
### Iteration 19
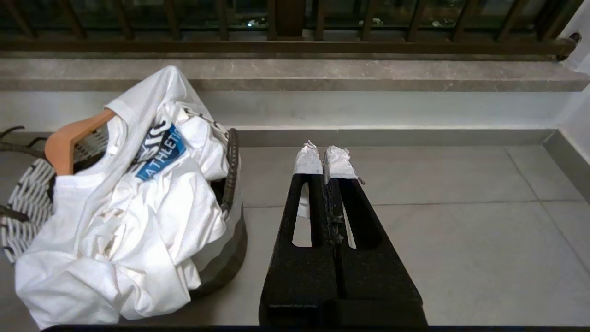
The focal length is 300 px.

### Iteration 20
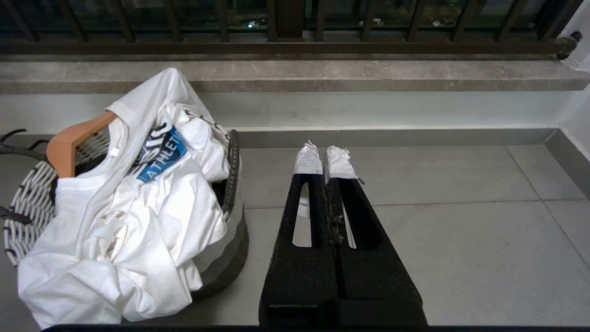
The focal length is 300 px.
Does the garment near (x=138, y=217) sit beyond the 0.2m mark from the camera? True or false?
True.

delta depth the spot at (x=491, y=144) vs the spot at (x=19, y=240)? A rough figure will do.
Roughly 0.55m.

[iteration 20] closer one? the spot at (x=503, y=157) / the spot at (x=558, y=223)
The spot at (x=558, y=223).

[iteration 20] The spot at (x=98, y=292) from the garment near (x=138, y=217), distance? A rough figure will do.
Roughly 0.11m.

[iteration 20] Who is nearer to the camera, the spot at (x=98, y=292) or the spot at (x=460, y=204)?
The spot at (x=98, y=292).

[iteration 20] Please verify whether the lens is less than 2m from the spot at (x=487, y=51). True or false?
True.

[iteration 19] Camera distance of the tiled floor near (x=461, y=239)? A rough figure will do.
Roughly 0.80m.

